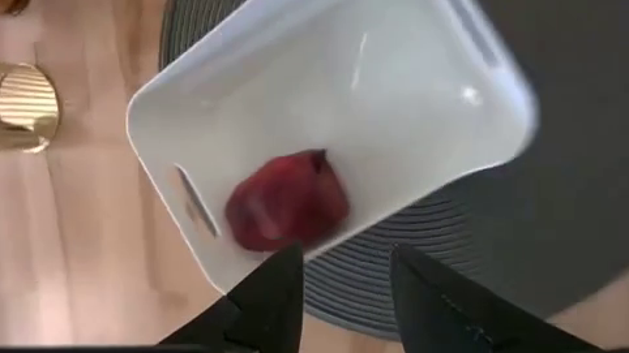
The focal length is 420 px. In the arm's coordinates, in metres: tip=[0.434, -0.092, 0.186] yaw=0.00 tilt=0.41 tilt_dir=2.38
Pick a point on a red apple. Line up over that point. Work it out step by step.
Red apple: at (286, 207)
Going straight down, the gripper lands at: (407, 196)
Offset right in the picture ≈ -0.065 m
Offset up in the picture ≈ -0.003 m
Picture right, in the arm's axes = (cos(yaw), sin(yaw)) = (cos(0.00), sin(0.00)) = (1.000, 0.000)
Picture up, in the arm's axes = (-sin(yaw), cos(yaw)) = (0.000, 1.000)
Move = offset right × picture right + offset up × picture up = -0.065 × (1.000, 0.000) + (-0.003) × (0.000, 1.000) = (-0.065, -0.003) m
New position = tip + move = (0.434, -0.092) + (-0.065, -0.003) = (0.369, -0.095) m
Distance to move = √((-0.065)² + (-0.003)²) = 0.065 m
Already lined up (within 0.02 m)? 0.065 ≥ 0.02, so no
